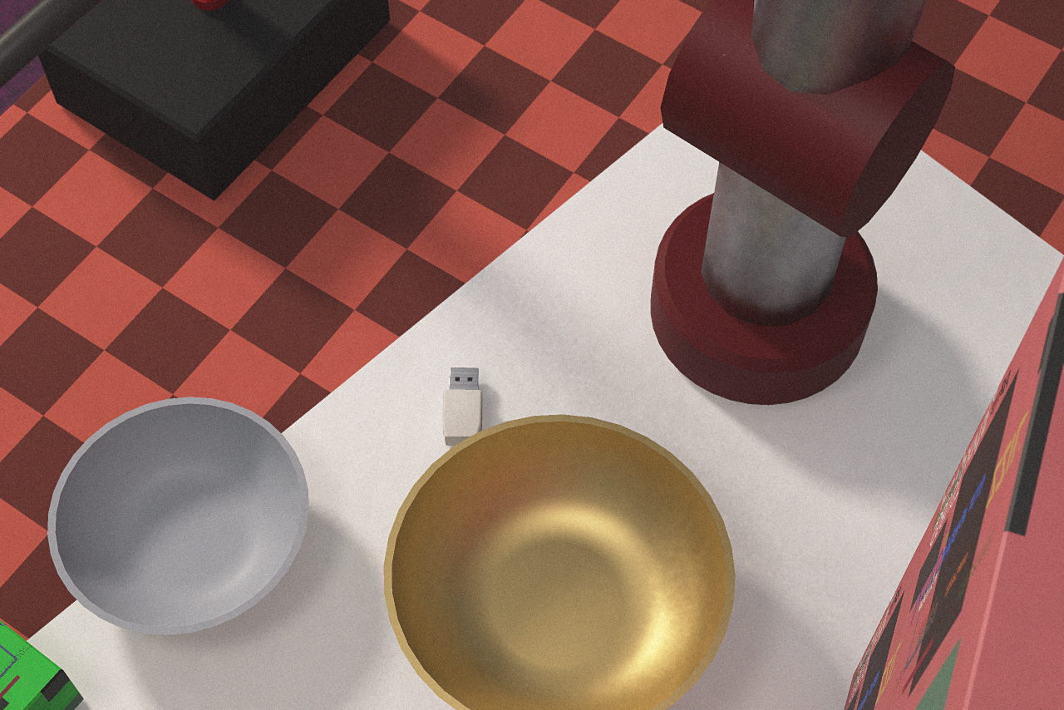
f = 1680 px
**Find the depth of the bowl at (178, 515). I need it in centimeters. Round it.**
67 centimeters

**Depth estimate for the USB stick at (462, 406), please. I need it in centimeters. Round it.**
69 centimeters

**What's the camera's distance to the surface at (362, 394), in centimeters? Round it.**
70 centimeters

**The surface at (910, 123) is how far from the camera, in centimeters? Round it.**
57 centimeters

**how far is it the bowl at (178, 515) to the surface at (362, 394)
I need it in centimeters. Round it.**
9 centimeters

**How far does the surface at (740, 298) lie from the point of view of this shot, in centimeters? Round it.**
67 centimeters

**Need depth of the surface at (65, 556) from the camera. I need it in centimeters. Round it.**
64 centimeters

